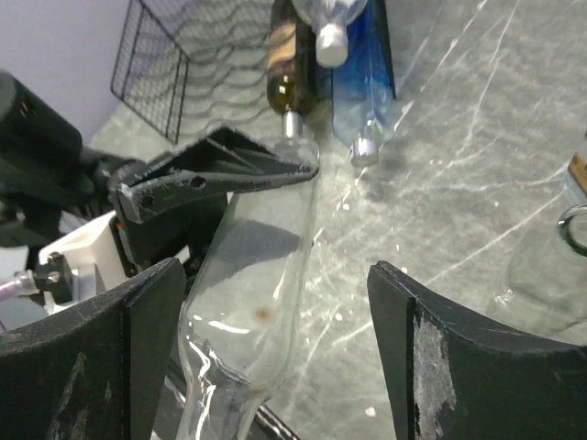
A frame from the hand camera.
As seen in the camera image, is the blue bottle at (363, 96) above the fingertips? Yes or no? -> Yes.
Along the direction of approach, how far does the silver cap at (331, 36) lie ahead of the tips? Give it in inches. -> About 13.1 in.
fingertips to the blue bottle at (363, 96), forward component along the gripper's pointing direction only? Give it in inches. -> About 13.6 in.
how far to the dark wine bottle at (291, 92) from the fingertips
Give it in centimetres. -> About 43.2 cm.
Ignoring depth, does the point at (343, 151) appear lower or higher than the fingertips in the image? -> Higher.
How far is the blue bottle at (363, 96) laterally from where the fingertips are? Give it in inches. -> 3.6 in right.
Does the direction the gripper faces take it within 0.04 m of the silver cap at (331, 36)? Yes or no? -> No.
